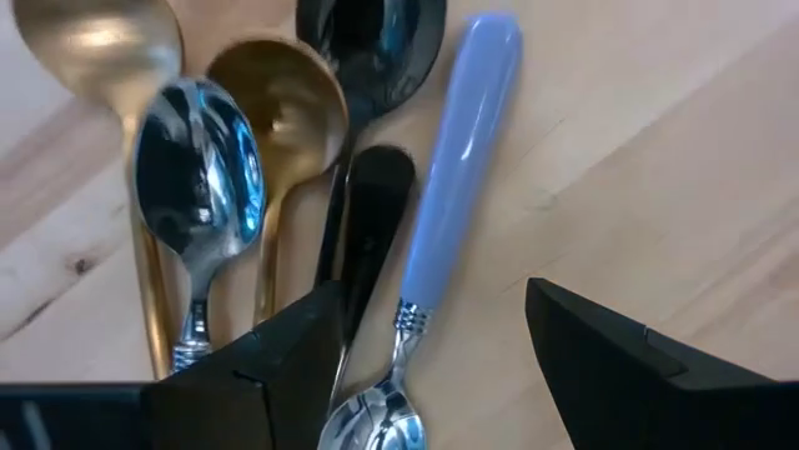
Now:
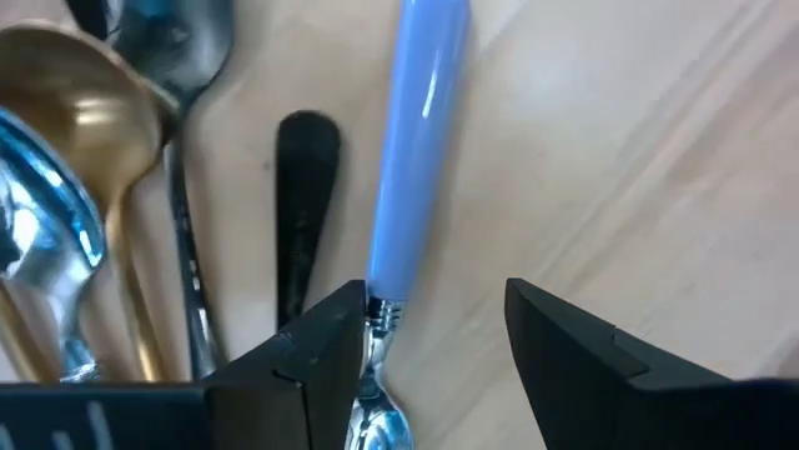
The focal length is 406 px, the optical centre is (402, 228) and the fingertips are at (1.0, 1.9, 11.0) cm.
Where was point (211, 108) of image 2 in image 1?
[385, 133]
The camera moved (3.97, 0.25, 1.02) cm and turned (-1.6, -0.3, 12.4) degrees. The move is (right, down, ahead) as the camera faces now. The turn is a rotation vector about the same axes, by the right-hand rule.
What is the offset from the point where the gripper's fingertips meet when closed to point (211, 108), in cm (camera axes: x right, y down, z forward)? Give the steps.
In image 1: (385, 133)
Lens distortion: small
Corrected for the turn = (385, 133) rotated by (1.6, 0.3, -12.4) degrees = (366, 127)
Parallax in x = 366 - 211 = 155 px
Pixels from centre = 366 - 402 = -36 px
Depth = (focal length * move right - pixels from centre * move ahead) / parallax = (406 * 3.97 - (-36) * 1.02) / 155 = (1611.82 - (-36.72)) / 155 = 1648.54 / 155 = 10.6 cm
Right of the camera = (x - centre x) * depth / focal length = (211 - 402) * 10.6 / 406 = -5.0 cm
Down from the camera = (y - centre y) * depth / focal length = (108 - 228) * 10.6 / 406 = -3.1 cm
From the fingertips = (right, down, depth) - fingertips = (-5.0, -3.1, 10.6) - (1.0, 1.9, 11.0) = (-6.0, -5.0, -0.4) cm
Would closing now pinch that exact spot? no
